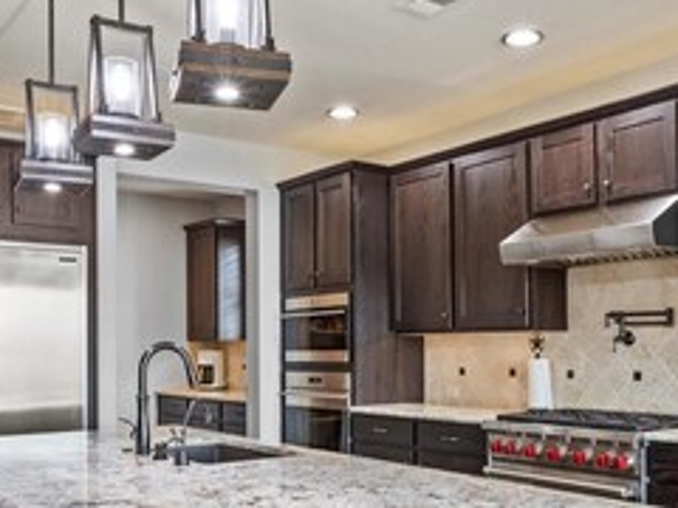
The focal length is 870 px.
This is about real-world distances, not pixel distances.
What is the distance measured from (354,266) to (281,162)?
1168 mm

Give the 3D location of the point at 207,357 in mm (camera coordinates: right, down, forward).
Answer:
(-1139, 926, 7689)

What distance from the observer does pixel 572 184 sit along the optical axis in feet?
14.4

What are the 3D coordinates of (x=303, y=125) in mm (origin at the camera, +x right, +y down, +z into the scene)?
(-210, -790, 5674)

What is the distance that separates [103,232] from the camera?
519 centimetres

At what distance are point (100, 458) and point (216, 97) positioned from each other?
1.44 m

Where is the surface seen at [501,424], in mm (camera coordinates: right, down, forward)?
(795, 838, 4153)

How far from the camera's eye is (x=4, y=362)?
15.5 feet

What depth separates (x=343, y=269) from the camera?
218 inches

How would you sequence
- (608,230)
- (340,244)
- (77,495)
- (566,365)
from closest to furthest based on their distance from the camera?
(77,495) → (608,230) → (566,365) → (340,244)

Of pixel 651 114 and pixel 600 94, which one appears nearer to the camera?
pixel 651 114

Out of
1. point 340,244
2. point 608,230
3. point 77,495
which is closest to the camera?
point 77,495

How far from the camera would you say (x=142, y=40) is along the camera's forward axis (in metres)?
2.66

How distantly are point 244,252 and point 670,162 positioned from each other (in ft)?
11.2

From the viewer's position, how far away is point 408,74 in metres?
4.68

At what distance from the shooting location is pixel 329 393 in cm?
547

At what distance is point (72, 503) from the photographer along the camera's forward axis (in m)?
2.07

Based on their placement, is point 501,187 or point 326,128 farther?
point 326,128

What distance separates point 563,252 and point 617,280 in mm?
420

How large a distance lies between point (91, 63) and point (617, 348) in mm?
2997

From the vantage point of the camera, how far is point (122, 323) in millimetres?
7285

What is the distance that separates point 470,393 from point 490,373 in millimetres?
230
